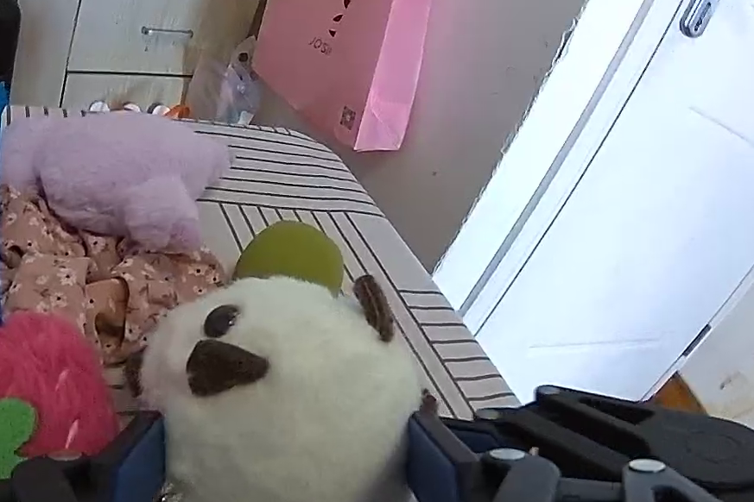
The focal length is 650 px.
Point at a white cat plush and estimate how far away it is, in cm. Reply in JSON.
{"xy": [283, 389], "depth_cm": 13.3}
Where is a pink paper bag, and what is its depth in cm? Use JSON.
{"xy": [341, 42], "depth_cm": 82.3}
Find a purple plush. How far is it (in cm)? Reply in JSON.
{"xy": [129, 174], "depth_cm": 20.8}
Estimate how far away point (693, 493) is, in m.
0.080
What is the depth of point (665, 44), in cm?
64.9
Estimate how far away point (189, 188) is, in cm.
22.7
